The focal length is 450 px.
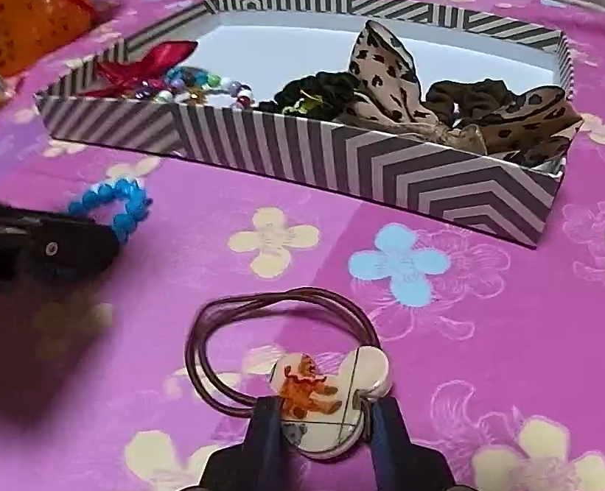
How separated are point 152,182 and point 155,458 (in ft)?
0.50

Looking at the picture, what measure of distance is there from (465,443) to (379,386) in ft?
0.11

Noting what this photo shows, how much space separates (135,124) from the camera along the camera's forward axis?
0.24 m

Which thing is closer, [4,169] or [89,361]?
[89,361]

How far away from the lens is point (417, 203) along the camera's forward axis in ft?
0.62

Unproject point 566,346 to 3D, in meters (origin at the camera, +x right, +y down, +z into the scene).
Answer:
(0.093, 0.034, 0.138)

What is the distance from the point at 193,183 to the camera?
0.747 ft

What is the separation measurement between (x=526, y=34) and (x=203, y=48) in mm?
275

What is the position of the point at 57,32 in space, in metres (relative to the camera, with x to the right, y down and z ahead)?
(-0.335, -0.304, 0.513)

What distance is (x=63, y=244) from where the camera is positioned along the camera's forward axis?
0.501 feet

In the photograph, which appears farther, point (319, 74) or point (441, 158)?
point (319, 74)

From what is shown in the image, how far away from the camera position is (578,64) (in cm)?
33.3

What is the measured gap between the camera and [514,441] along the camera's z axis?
11.6 centimetres

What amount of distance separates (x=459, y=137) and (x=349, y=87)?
6.1 centimetres

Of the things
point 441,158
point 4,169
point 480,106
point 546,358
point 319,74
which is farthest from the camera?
point 4,169

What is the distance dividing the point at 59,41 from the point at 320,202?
54.2 cm

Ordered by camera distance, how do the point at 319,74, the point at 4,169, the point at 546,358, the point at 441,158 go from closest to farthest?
1. the point at 546,358
2. the point at 441,158
3. the point at 319,74
4. the point at 4,169

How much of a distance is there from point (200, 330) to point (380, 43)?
0.554 ft

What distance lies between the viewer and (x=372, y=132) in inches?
6.82

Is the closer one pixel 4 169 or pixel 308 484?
pixel 308 484

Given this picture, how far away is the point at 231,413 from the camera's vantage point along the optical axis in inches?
5.27

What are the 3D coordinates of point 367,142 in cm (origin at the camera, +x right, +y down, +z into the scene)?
(2.6, -4.2, 17.7)

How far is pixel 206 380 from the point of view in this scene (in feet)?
0.47
